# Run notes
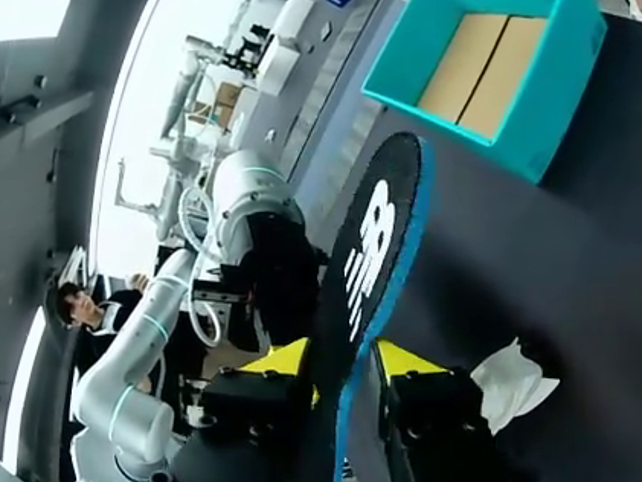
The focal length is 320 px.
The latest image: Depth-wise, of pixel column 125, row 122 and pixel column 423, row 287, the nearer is pixel column 423, row 287.
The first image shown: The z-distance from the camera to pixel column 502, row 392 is 0.283 m.
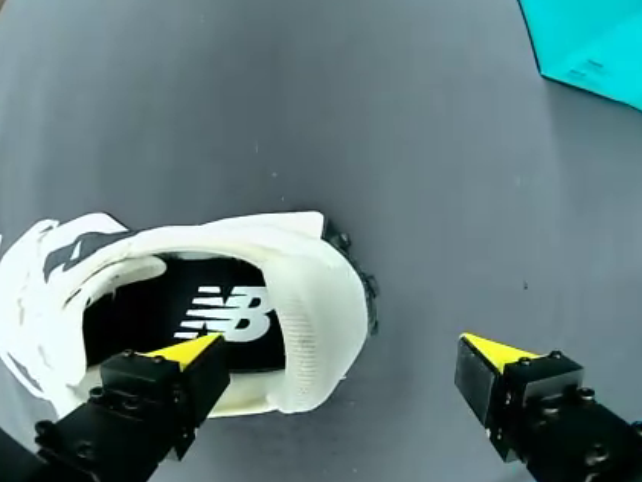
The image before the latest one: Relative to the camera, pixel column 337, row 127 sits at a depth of 1.103 m.
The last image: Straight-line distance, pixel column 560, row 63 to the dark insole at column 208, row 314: 0.300 m.
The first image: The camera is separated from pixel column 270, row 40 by 3.058 m.
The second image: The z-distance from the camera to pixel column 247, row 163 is 0.192 m.
